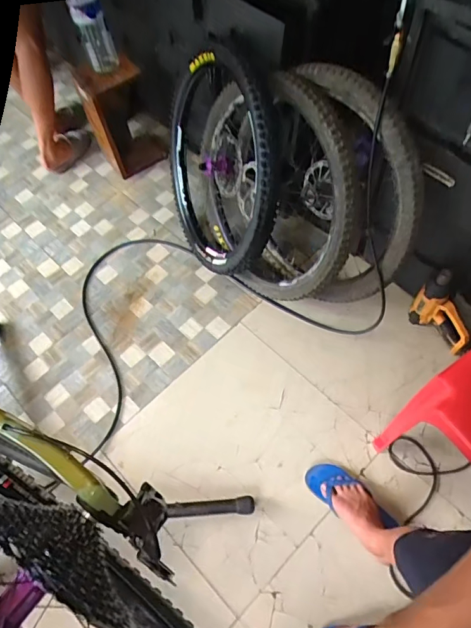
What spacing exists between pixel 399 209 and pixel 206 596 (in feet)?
3.55

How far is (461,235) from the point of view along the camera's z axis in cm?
115.8

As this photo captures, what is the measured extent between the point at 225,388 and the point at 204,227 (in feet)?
2.16

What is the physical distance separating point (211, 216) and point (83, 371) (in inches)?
28.12

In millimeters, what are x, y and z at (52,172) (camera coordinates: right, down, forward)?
(-779, -603, 1908)

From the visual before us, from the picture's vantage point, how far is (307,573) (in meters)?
1.14

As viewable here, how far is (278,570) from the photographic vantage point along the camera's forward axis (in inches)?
45.14

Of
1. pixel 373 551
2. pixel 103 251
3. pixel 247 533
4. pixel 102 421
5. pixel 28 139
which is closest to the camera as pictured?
pixel 373 551

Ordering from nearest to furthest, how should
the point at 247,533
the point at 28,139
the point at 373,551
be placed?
the point at 373,551 → the point at 247,533 → the point at 28,139

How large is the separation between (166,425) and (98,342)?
1.264 feet

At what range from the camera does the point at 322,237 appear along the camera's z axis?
164.3 cm

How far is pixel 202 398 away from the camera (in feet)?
4.63

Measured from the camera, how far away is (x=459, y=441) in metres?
0.92

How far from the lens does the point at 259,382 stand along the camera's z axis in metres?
1.42

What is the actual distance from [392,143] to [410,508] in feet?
3.07

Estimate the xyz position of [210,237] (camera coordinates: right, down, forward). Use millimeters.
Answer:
(-95, -291, 1693)

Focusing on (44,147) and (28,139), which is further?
(28,139)

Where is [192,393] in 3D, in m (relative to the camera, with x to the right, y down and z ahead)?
(-0.138, 0.253, 1.423)

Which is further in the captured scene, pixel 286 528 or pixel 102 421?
pixel 102 421

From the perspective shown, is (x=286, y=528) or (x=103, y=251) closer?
(x=286, y=528)

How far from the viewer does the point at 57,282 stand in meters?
1.64

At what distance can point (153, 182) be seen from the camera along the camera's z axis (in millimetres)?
1849

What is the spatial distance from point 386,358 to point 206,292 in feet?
2.09
